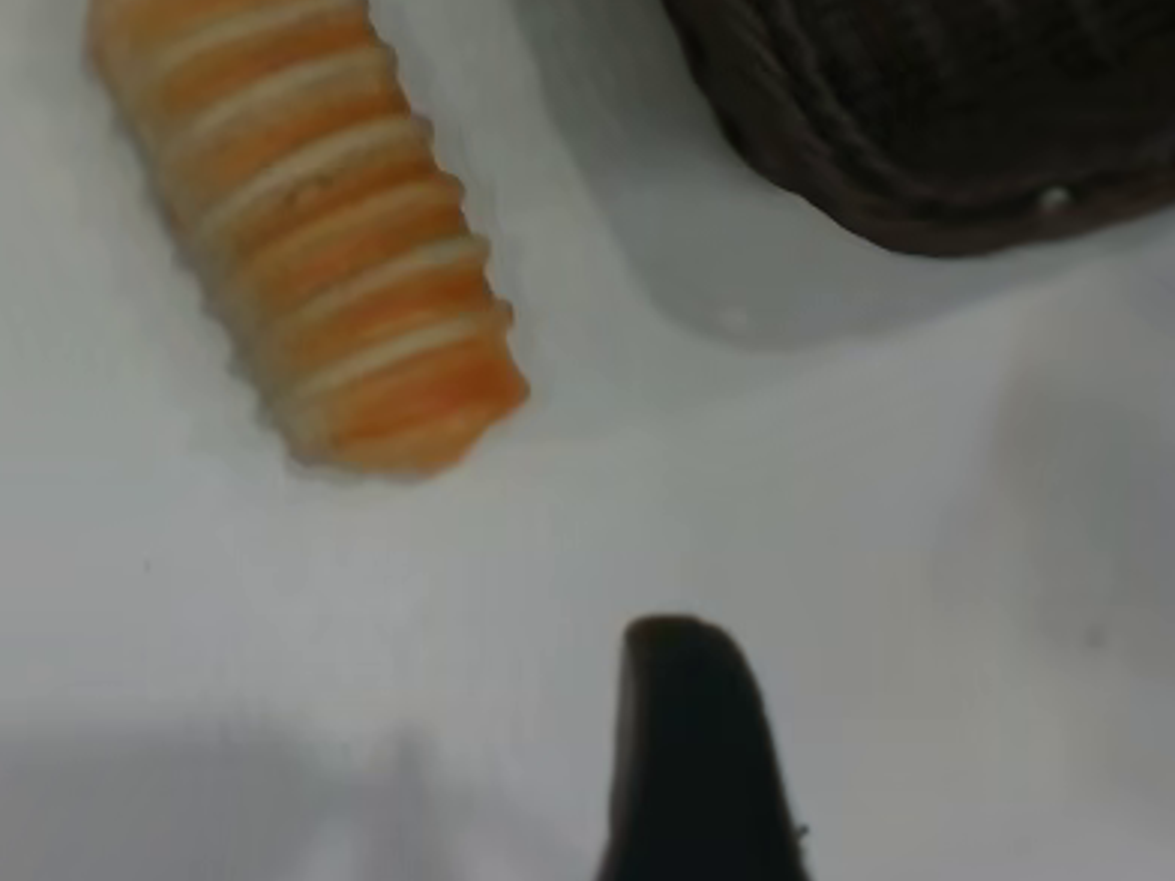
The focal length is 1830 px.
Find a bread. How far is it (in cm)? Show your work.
Location: (304, 214)
Edges: (177, 245), (426, 120)
Size in pixels = √((426 − 177)² + (245 − 120)²) = 279 px
Physical size ≈ 6.6 cm
Depth = focal length × physical size / size in pixels = 1830 × 6.6 / 279 = 43.3 cm
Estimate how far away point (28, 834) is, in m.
0.411
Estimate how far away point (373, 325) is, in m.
0.403
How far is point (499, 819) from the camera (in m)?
0.423
